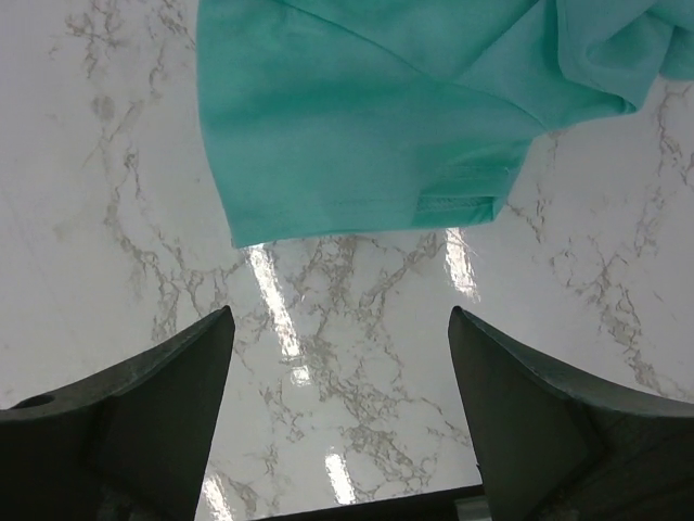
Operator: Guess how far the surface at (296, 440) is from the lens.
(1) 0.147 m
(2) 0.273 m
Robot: 2
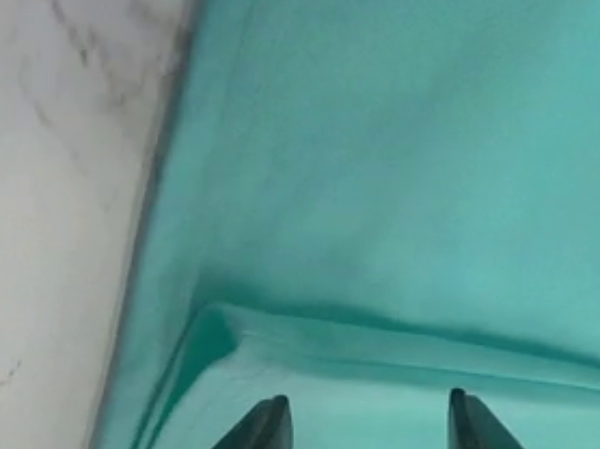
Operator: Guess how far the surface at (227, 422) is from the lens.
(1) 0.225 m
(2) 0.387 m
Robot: 1
